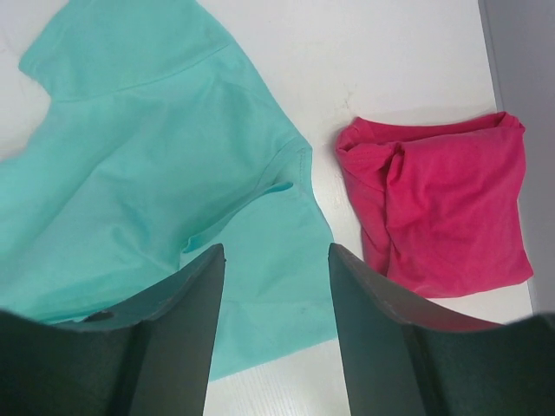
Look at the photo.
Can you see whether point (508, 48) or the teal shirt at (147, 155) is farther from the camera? point (508, 48)
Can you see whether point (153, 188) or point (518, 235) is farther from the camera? point (518, 235)
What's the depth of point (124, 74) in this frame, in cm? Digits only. 33.0
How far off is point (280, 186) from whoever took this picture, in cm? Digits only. 36.6
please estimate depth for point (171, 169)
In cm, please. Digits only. 34.4
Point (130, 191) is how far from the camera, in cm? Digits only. 33.6
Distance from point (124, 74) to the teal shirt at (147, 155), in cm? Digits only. 8.1
